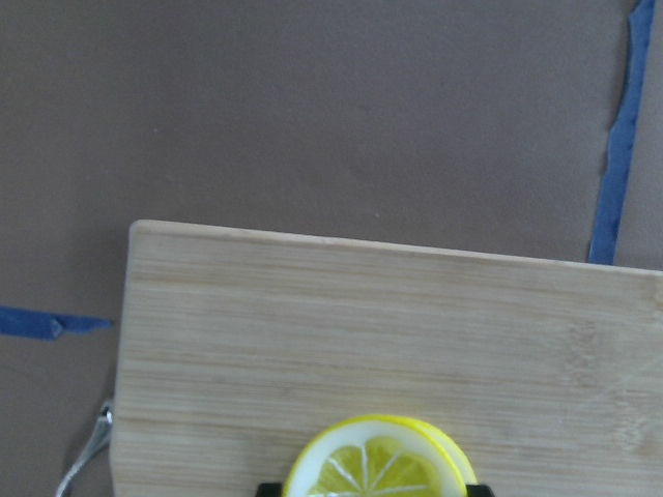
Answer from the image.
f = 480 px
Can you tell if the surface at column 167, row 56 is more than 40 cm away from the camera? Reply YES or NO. NO
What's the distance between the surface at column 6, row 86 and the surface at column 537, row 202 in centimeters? It comes to 19.6 cm.
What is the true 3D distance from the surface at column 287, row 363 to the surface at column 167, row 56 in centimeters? About 11.6 cm apart.
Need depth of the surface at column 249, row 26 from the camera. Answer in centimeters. It's 17.2 cm away.
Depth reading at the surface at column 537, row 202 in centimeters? I'd estimate 17.9 cm.
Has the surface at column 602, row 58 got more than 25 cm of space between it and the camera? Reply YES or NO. NO
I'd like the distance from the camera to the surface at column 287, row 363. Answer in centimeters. It's 15.9 cm away.
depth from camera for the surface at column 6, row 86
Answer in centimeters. Looks like 16.9 cm.
